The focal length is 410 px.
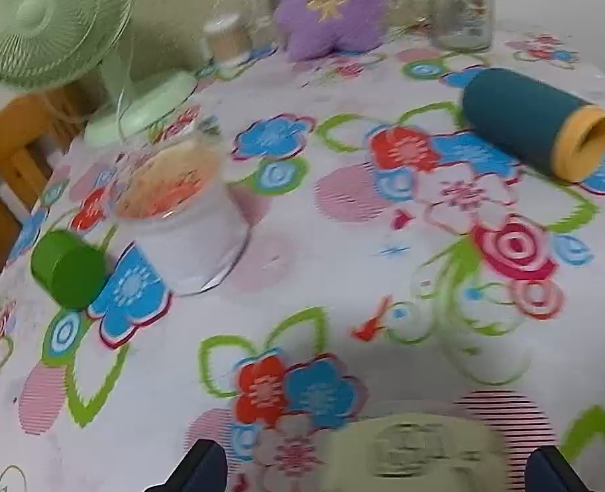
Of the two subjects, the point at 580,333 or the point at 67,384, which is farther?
the point at 67,384

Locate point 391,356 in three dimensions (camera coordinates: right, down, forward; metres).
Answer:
(0.044, 0.054, 0.193)

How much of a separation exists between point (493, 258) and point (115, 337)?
0.245 m

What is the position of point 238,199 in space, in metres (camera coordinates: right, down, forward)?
(-0.050, -0.036, 0.311)

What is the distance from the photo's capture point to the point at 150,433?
198 mm

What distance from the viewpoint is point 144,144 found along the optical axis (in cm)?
43.9

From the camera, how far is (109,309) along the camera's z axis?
272mm

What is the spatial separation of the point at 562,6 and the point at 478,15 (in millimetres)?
258

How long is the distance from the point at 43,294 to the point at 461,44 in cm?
51.2

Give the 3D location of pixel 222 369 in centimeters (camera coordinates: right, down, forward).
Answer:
(-4.5, 6.5, 21.3)

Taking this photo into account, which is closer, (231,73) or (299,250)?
(299,250)

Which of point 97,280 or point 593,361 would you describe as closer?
point 593,361

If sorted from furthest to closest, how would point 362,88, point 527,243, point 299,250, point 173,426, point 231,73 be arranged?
point 231,73 > point 362,88 > point 299,250 > point 527,243 > point 173,426

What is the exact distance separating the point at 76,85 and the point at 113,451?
58.6cm

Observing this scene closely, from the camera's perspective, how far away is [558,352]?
0.169 meters

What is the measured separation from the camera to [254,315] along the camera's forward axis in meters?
0.232

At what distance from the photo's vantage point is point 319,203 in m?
0.283

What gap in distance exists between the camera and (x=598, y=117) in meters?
0.211

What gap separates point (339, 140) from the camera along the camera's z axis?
0.333 meters

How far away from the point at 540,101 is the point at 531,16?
17.07 inches

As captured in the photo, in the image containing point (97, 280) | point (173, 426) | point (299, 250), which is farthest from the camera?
point (97, 280)

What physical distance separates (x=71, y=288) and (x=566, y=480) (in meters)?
0.305

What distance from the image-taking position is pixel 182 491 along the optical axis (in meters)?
0.080
